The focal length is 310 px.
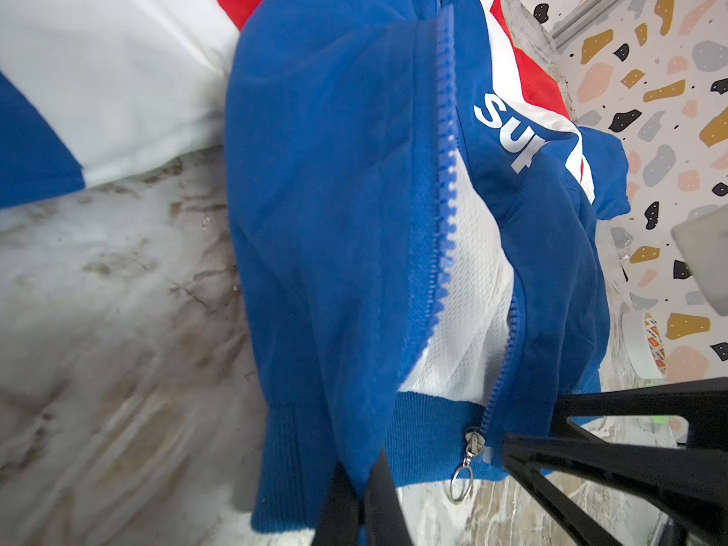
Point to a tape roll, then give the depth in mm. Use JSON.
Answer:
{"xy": [644, 345], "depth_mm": 416}

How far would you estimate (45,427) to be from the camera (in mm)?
83

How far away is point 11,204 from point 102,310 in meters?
0.036

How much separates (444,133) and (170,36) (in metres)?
0.104

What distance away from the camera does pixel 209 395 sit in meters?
0.110

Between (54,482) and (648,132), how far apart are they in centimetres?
79.9

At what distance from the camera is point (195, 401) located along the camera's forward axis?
0.351 ft

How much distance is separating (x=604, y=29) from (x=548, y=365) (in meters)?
0.727

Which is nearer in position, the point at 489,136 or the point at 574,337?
the point at 574,337

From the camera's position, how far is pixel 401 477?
5.79 inches

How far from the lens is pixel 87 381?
0.299ft

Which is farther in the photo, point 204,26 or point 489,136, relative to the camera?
point 489,136

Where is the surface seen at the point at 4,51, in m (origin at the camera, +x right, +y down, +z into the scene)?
(-0.102, -0.059, 0.088)

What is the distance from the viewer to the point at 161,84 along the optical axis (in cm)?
11.0

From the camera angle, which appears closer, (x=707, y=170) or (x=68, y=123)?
(x=68, y=123)

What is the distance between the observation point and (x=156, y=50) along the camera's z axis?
0.109 meters

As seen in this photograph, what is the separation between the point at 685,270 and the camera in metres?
0.516

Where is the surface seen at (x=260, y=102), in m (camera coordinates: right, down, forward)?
(-0.036, -0.055, 0.107)
